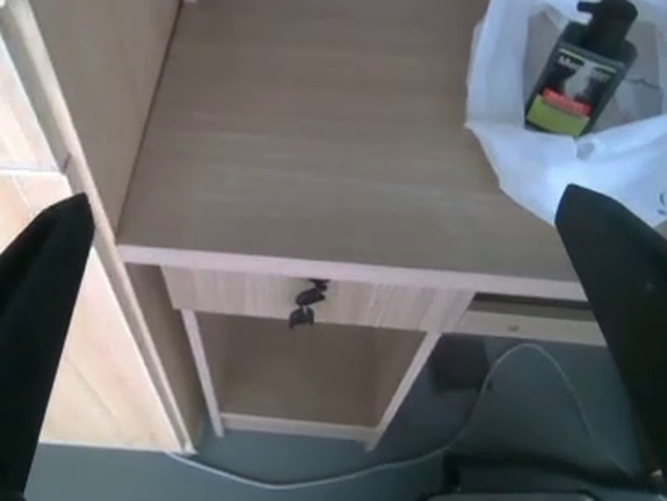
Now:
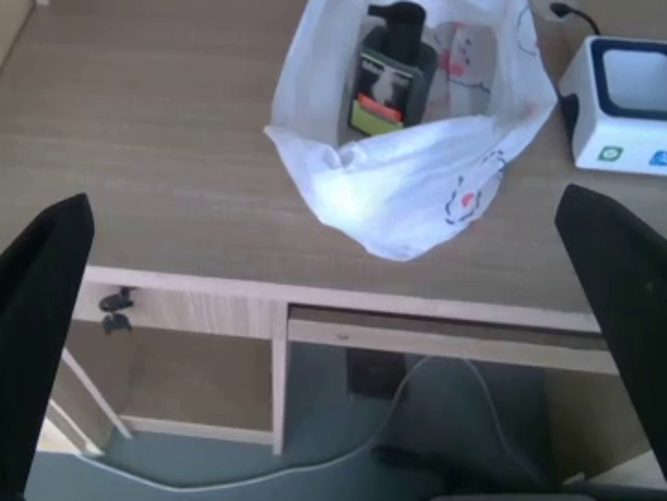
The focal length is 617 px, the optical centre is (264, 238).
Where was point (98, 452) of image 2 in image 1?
[192, 450]
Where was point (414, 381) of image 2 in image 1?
[499, 376]
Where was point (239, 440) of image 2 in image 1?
[333, 437]
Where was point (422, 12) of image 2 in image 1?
[632, 8]
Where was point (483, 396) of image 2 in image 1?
[568, 390]
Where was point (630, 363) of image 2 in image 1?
on the gripper
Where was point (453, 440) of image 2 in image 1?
[543, 434]
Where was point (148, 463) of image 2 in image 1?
[243, 461]
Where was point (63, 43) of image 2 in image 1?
[220, 40]
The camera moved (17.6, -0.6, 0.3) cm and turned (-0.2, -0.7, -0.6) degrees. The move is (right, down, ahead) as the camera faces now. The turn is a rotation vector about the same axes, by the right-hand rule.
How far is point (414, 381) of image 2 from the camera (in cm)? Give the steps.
In image 1: (499, 376)
Lens distortion: small
Without the rotation = (499, 376) rotated by (0.2, 0.7, 0.6) degrees = (506, 377)
Parallax in x = 506 − 414 = 92 px
Pixels from centre = 506 − 264 = 242 px
Depth = (focal length × move right − pixels from centre × move ahead) / parallax = (617 × 17.6 − 242 × 0.3) / 92 = (10859.2 − 72.6) / 92 = 10786.6 / 92 = 117.2 cm
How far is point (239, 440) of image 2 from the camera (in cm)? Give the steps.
In image 1: (333, 437)
Lens distortion: small
Without the rotation = (333, 437) rotated by (0.2, 0.7, 0.6) degrees = (338, 436)
Parallax in x = 338 − 239 = 99 px
Pixels from centre = 338 − 264 = 74 px
Depth = (focal length × move right − pixels from centre × move ahead) / parallax = (617 × 17.6 − 74 × 0.3) / 99 = (10859.2 − 22.2) / 99 = 10837 / 99 = 109.5 cm
